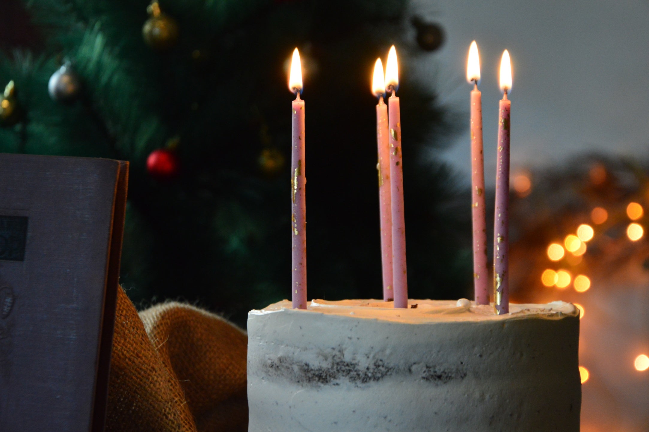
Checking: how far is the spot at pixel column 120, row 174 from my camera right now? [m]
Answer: approx. 0.418m
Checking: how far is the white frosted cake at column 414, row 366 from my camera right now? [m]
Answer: approx. 0.413m
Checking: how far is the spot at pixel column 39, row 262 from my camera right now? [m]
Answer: approx. 0.409m
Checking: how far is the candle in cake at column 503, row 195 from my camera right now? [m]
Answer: approx. 0.452m
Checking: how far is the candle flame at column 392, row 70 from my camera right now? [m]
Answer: approx. 0.464m
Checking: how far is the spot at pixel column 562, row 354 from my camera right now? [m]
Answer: approx. 0.437m
